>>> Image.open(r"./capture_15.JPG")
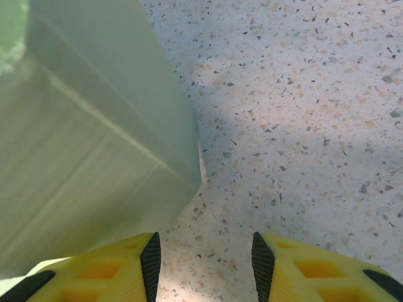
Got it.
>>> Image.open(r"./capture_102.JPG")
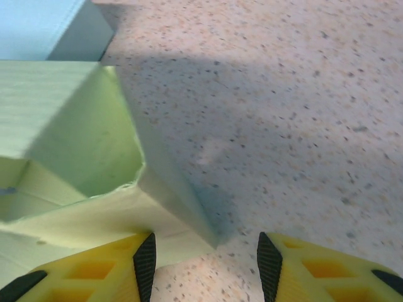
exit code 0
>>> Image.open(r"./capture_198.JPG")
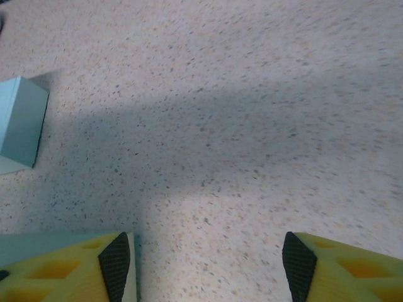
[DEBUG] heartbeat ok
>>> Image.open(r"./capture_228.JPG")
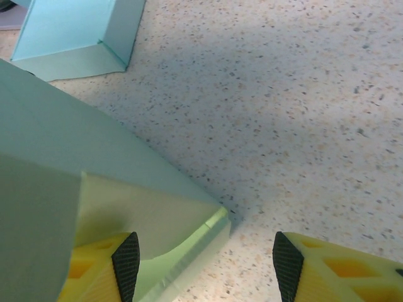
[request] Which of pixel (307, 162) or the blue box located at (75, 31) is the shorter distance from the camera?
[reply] pixel (307, 162)
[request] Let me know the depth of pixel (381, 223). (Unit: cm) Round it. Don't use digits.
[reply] fifteen centimetres
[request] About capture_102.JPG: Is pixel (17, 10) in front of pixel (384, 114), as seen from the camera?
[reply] nope
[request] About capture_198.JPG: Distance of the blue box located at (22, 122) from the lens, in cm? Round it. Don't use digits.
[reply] twenty-nine centimetres
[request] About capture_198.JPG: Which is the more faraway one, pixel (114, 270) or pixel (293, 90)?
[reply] pixel (293, 90)
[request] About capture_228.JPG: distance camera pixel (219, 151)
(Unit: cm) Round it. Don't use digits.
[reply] twenty centimetres
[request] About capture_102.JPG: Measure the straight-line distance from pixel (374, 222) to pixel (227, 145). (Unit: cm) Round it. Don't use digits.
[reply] nine centimetres
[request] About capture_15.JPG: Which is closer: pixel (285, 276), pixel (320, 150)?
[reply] pixel (285, 276)
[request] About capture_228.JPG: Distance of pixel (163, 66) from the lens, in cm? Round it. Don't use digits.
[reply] twenty-five centimetres
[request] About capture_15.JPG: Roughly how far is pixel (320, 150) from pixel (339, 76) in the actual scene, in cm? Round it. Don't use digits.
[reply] four centimetres
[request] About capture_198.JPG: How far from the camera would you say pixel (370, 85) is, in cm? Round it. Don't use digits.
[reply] twenty centimetres
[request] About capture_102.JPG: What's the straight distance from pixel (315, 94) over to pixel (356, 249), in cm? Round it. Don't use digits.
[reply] nine centimetres
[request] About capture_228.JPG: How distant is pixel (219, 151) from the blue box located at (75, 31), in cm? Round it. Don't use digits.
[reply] twenty centimetres
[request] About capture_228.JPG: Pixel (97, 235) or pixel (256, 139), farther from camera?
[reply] pixel (256, 139)
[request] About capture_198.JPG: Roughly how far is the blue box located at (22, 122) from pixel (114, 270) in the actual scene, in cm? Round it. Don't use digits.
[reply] twenty-nine centimetres
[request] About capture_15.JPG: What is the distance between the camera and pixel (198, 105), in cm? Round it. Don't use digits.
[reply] fourteen centimetres
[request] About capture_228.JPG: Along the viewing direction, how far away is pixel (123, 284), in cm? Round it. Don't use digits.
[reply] eight centimetres
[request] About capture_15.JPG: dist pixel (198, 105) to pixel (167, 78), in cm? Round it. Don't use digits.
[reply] four centimetres
